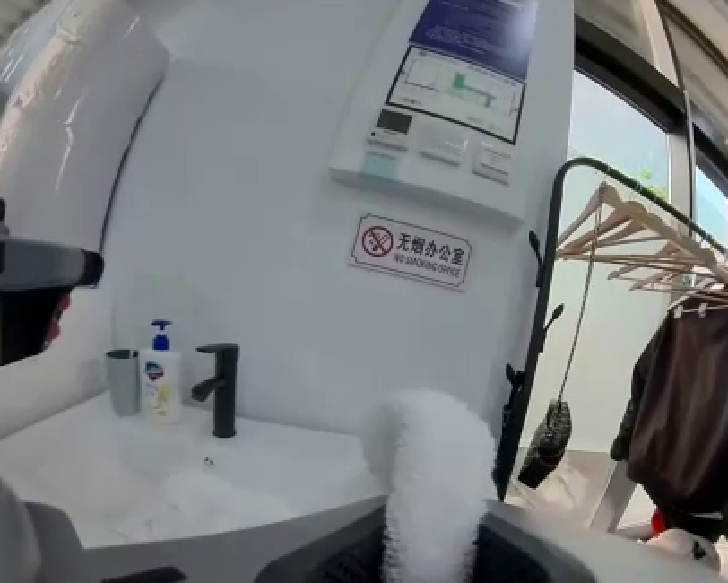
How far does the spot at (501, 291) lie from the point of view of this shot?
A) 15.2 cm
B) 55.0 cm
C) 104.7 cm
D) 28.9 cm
B) 55.0 cm

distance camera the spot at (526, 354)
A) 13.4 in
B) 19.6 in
B) 19.6 in

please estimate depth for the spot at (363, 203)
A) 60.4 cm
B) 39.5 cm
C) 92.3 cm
A) 60.4 cm

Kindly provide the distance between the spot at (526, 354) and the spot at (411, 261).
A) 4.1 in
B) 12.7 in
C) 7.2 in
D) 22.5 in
B) 12.7 in

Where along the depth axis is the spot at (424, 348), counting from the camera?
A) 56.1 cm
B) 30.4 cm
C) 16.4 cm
A) 56.1 cm

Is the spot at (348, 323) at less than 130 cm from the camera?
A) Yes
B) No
A) Yes

